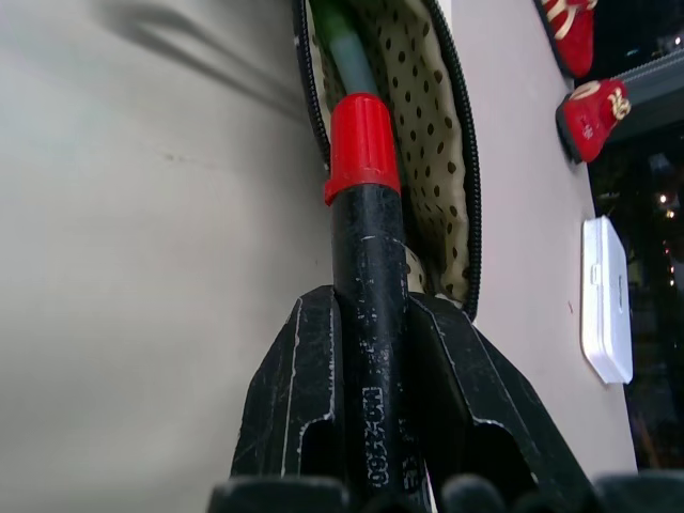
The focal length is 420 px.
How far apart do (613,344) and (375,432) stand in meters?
0.51

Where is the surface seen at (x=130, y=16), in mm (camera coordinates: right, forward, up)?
(-77, 156, 89)

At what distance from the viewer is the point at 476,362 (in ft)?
0.22

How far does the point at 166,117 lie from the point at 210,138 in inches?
0.73

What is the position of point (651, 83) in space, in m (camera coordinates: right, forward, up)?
(0.628, 0.840, 0.345)

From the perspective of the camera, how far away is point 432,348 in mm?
72

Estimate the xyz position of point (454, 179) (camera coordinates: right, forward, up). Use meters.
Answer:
(0.040, 0.144, 0.026)

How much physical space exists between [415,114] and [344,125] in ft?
0.18

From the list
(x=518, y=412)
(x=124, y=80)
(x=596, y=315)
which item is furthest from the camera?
(x=596, y=315)

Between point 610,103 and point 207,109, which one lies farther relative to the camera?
point 610,103

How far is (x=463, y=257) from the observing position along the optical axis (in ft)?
0.49

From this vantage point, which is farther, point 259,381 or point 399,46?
point 399,46

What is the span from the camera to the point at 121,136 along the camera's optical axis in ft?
0.47

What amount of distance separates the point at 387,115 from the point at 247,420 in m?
0.09

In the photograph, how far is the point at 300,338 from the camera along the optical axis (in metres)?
0.07

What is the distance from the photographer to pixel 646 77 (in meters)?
0.83

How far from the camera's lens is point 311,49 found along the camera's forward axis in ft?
0.52

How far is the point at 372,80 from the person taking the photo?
0.16 meters

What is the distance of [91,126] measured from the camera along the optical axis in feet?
0.45

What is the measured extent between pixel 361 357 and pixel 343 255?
24mm

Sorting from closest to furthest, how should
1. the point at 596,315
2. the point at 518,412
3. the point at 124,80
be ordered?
the point at 518,412, the point at 124,80, the point at 596,315

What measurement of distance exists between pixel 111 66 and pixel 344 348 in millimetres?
134

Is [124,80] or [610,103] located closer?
[124,80]
